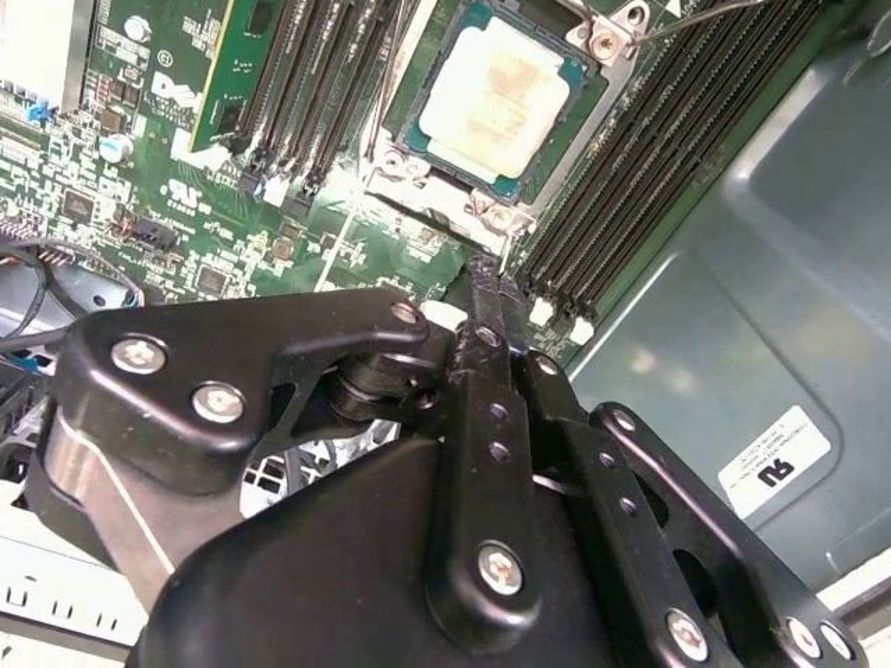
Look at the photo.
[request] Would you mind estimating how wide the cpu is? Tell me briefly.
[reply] Probably around 4.4 centimeters.
